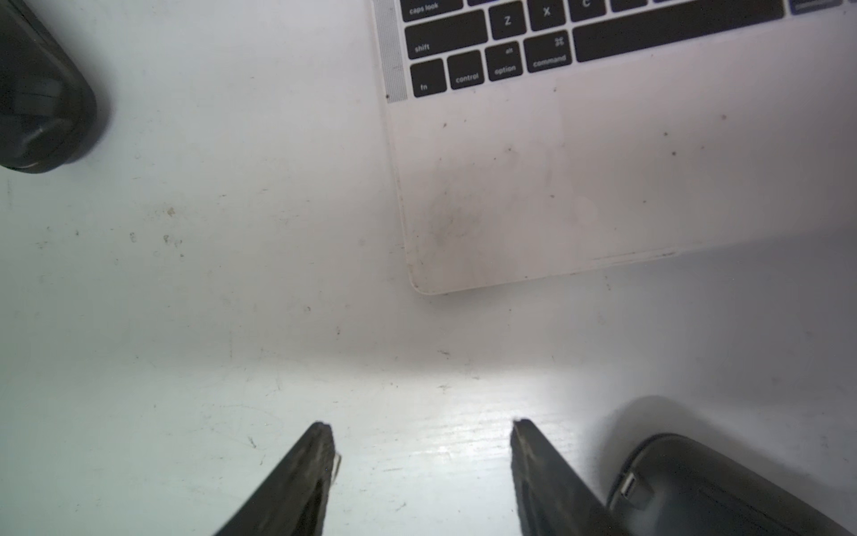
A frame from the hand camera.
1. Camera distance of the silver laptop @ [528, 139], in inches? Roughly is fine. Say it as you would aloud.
six inches
